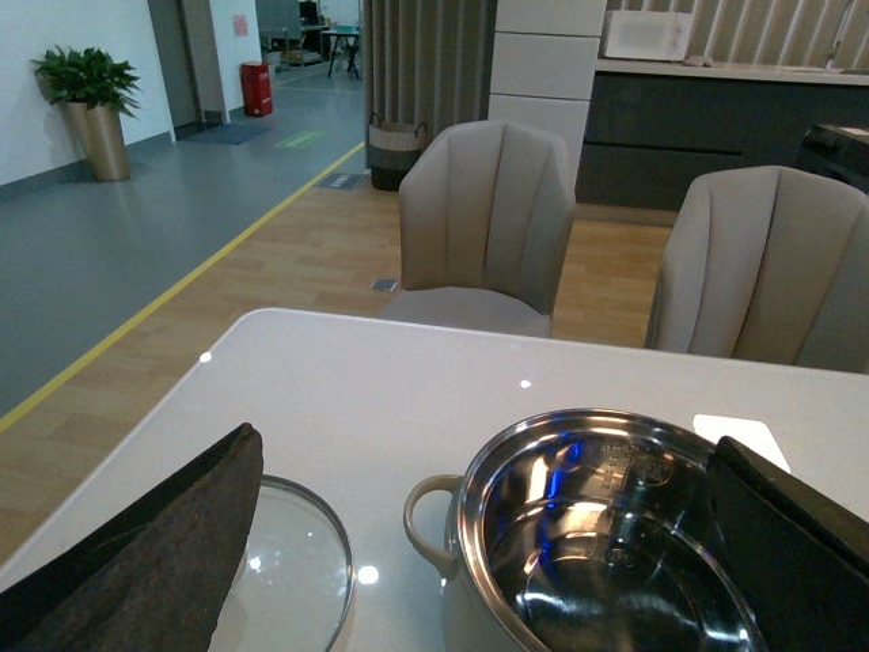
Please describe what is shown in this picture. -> The picture shows a white table with a metal pot and a round glass lid on it, two upholstered chairs behind it, and an office-like interior in the background.
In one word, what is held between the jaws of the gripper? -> Nothing
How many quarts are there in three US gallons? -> Twelve quarts
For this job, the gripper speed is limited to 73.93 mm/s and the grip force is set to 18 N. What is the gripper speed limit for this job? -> The gripper speed is limited to 73.93 mm/s.
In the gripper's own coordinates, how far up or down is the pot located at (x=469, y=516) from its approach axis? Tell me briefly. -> Estimate: 21.8 centimetres down.
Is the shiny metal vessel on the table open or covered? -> It is open.
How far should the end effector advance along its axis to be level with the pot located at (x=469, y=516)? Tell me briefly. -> Still 17.5 centimetres.
